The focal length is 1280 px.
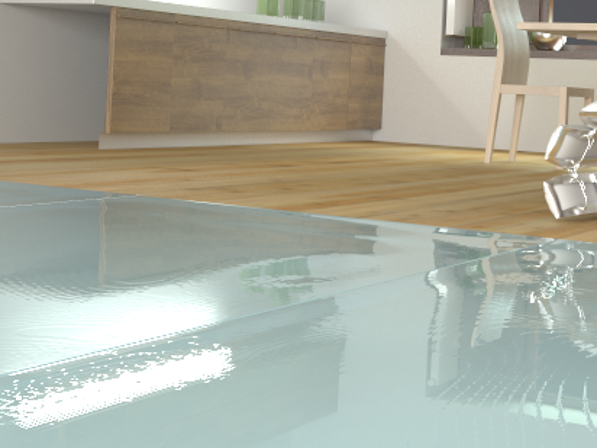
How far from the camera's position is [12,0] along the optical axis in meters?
6.71

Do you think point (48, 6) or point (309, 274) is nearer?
point (309, 274)

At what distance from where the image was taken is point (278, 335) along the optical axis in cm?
202

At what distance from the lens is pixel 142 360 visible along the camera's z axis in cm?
181

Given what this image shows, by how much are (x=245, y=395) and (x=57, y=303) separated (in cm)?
67

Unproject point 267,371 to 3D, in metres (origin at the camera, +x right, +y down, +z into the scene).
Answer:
(-0.04, 0.20, 1.77)

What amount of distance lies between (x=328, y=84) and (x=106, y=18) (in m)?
1.73

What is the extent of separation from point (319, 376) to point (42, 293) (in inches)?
28.7

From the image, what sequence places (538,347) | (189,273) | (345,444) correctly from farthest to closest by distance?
(189,273), (538,347), (345,444)

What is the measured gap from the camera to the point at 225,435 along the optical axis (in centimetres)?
145

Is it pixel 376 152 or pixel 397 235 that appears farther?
pixel 376 152

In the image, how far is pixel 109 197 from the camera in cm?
411

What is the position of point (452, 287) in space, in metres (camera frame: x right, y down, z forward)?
(0.31, 0.12, 2.57)

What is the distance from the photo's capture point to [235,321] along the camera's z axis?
2.12 metres

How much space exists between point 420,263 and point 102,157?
3426 millimetres

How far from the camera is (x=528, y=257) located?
3.10 meters

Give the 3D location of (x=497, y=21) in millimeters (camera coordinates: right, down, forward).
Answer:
(1095, -1111, 6969)

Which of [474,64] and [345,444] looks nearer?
[345,444]

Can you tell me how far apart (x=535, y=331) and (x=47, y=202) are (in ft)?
6.87

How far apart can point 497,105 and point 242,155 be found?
1.44 metres

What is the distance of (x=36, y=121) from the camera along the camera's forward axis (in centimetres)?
712

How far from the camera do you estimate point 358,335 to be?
2.05 meters

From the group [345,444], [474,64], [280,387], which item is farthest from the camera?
[474,64]
